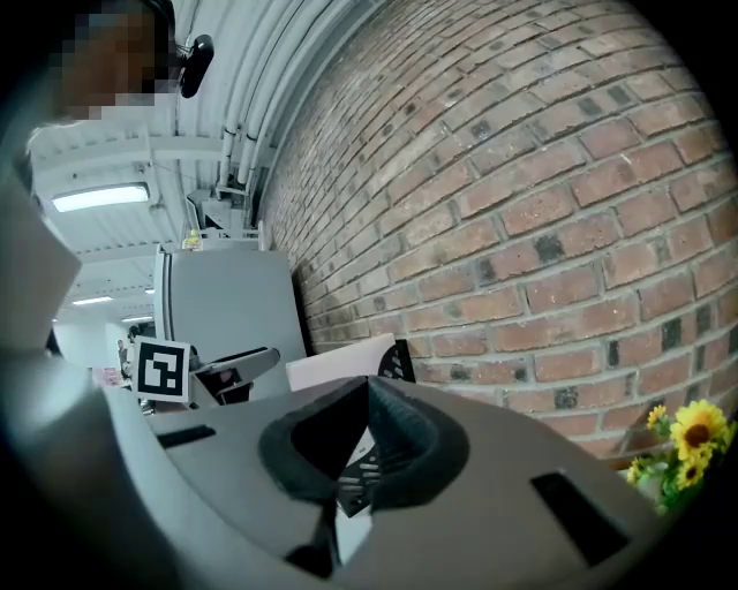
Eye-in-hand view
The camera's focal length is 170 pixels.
> Depth to pixel (261,209), please.
Approximately 1.604 m.
> If you measured from the camera, would pixel (486,346) or pixel (436,274) be closer?
Pixel (486,346).
> distance camera pixel (306,407)
Approximately 0.066 m.
> How far are pixel (486,346) and pixel (436,274) from each other?
Approximately 0.158 m.
> How far back from the lens is pixel (434,315)?
Approximately 0.333 m.
> In this photo, does pixel (434,326) lie less than 0.15 m from the point the shot was taken from?
No.
> What's the range from the camera to pixel (449,186)?
Approximately 0.276 m.
